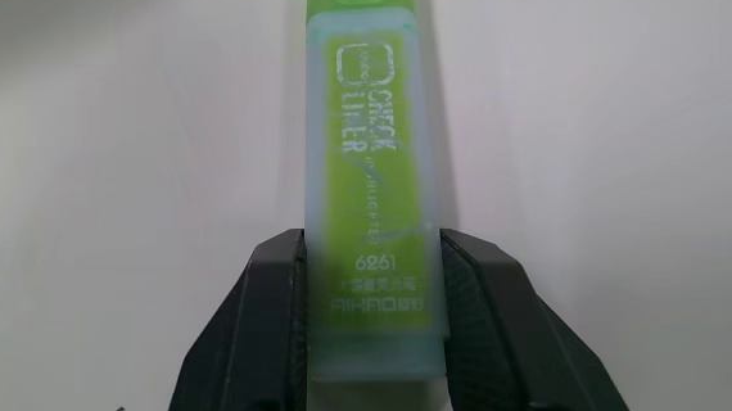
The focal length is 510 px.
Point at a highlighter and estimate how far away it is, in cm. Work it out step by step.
Location: (369, 157)
Endpoints: (306, 146), (424, 142)
Size in the image = sqrt((424 - 306)^2 + (146 - 142)^2) = 118 px
Real size ≈ 2.2 cm
Distance from the camera = focal length * real size / size in the image = 510 * 2.2 / 118 = 9.5 cm
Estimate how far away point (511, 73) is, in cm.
11.9
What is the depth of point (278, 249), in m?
0.082
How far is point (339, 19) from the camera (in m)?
0.104
